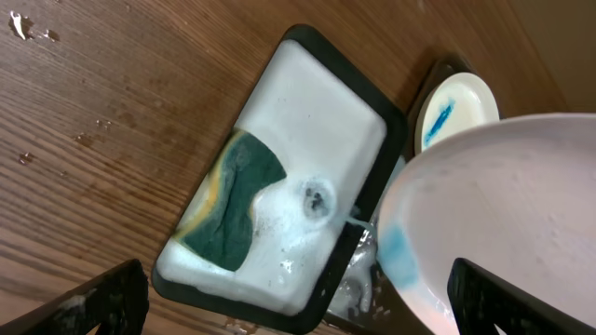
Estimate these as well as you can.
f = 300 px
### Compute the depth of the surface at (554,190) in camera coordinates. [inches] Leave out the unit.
5.7

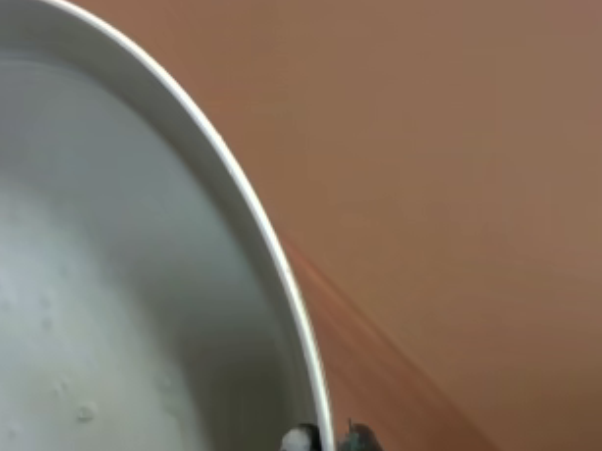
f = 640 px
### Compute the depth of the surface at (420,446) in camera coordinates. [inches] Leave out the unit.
26.2

